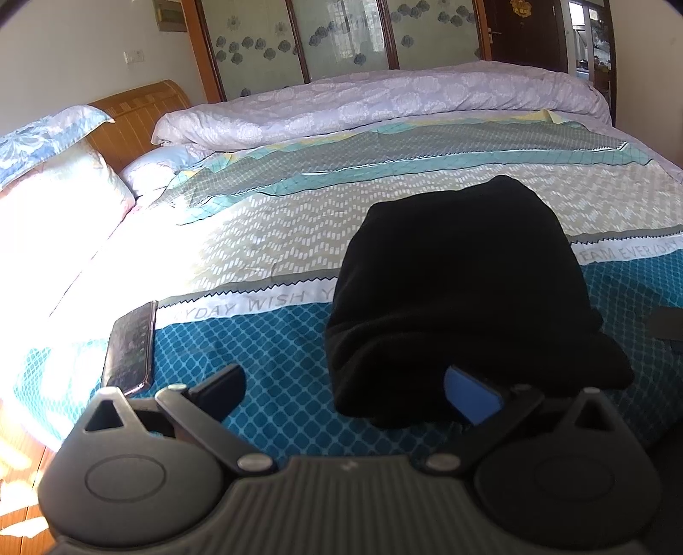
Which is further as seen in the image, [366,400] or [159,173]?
[159,173]

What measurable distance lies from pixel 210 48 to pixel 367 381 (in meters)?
2.60

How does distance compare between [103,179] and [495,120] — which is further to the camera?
[495,120]

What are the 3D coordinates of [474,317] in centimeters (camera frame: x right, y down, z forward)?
(7.0, 1.4, 16.9)

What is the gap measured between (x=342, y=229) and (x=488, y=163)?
0.34m

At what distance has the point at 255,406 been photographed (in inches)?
8.93

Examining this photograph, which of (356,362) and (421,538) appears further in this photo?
(356,362)

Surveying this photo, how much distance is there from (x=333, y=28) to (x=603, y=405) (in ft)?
8.00

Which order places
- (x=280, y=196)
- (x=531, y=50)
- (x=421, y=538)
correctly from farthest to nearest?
(x=531, y=50)
(x=280, y=196)
(x=421, y=538)

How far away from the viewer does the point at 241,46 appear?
1681 millimetres

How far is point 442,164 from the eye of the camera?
0.55 m

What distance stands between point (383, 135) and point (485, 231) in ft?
2.17

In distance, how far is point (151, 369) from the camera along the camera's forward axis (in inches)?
10.73

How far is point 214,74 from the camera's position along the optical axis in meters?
1.79

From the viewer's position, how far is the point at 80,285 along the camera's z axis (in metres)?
0.49

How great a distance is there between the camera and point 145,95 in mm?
1162

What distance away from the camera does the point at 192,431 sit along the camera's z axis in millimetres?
69

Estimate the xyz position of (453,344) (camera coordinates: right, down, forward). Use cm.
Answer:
(5.6, 2.7, 16.4)

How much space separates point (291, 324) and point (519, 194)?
236 mm

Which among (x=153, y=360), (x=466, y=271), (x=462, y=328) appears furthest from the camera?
(x=153, y=360)

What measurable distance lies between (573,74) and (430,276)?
315.1cm

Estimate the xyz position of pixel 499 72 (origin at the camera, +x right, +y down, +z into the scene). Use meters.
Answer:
(0.570, -0.840, 0.893)

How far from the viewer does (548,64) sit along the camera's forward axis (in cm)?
172.6
